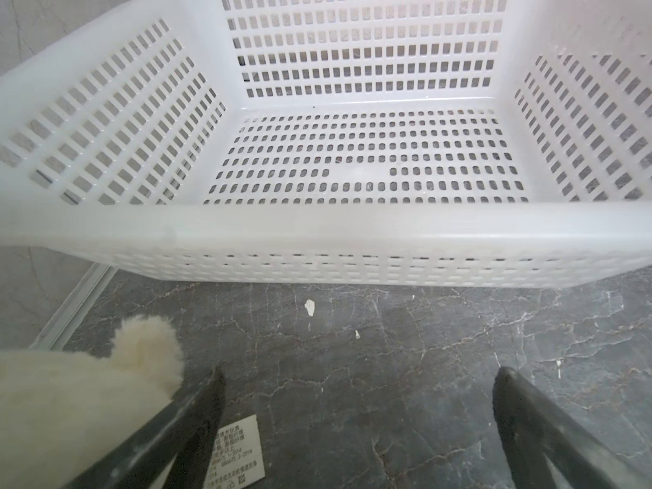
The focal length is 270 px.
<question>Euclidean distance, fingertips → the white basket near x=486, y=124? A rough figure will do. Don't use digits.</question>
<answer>Twenty-four centimetres.</answer>
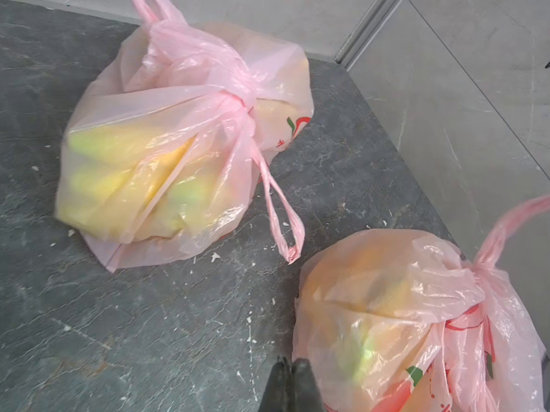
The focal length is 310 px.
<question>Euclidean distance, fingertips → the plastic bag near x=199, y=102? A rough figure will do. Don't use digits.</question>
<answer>Twenty-one centimetres.</answer>
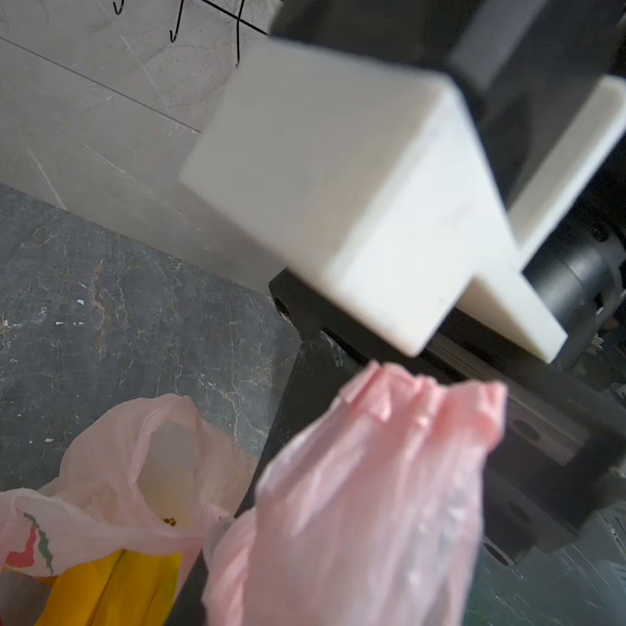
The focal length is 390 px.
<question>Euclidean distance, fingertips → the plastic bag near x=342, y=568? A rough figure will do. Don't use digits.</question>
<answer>Four centimetres.</answer>
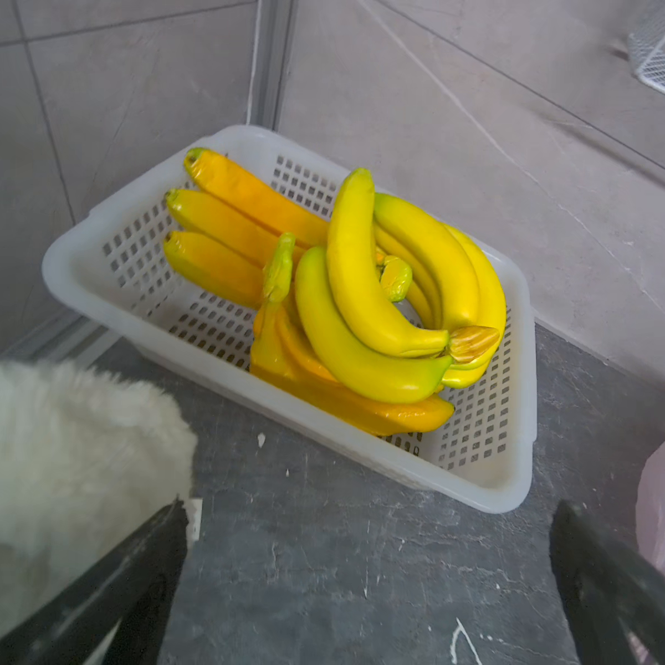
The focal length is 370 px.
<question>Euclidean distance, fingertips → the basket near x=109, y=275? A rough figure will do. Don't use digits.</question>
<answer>Twenty-six centimetres.</answer>
